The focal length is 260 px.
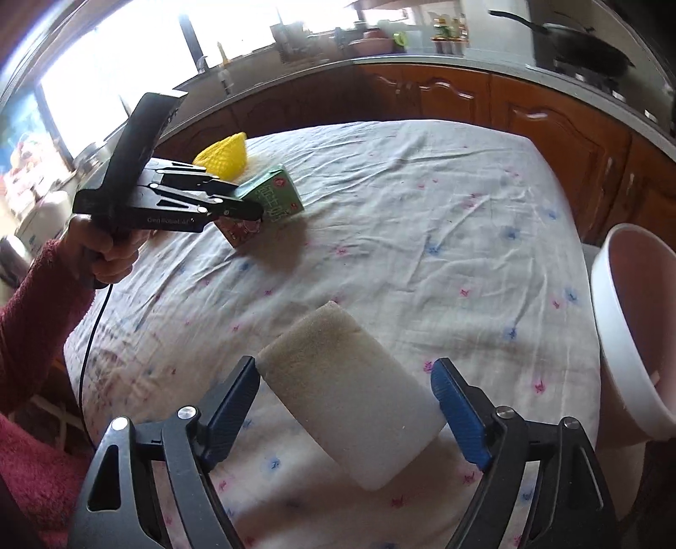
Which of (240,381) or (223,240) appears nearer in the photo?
(240,381)

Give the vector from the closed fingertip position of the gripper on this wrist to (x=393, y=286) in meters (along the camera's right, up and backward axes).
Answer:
(0.034, 0.039, -0.048)

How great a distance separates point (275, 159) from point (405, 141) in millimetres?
211

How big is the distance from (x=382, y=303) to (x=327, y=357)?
73 millimetres

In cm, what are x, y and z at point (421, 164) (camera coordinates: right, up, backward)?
(9.3, 14.9, -27.4)

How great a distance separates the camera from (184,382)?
16.5cm

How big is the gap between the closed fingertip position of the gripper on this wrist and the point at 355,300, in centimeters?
5.6

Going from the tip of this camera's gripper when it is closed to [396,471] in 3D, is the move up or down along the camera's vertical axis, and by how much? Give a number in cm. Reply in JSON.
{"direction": "down", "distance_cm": 3.8}

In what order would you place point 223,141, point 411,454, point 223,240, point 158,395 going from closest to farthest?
point 411,454
point 158,395
point 223,240
point 223,141

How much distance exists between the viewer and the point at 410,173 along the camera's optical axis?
26.4 cm

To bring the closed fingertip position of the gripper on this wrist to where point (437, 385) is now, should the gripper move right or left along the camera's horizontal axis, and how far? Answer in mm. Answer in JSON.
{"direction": "right", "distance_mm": 41}

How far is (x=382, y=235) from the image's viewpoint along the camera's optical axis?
0.21 m

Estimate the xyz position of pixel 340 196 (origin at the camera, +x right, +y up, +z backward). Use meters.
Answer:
(-0.002, 0.098, -0.263)

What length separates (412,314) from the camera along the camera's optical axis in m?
0.16

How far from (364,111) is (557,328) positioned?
60.33 inches

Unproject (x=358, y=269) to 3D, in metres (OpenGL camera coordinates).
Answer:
(0.011, 0.015, -0.194)

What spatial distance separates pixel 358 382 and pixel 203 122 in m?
1.44

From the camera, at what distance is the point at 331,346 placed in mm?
111

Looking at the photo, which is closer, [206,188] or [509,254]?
[509,254]

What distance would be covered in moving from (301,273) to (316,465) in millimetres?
140

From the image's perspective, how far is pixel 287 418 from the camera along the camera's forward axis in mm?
135

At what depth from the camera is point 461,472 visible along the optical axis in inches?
3.74

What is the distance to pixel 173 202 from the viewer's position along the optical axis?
16.2cm

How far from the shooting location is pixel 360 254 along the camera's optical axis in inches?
7.98

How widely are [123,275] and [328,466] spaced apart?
253mm

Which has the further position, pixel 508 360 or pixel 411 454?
pixel 508 360

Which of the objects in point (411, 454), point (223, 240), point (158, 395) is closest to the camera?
point (411, 454)
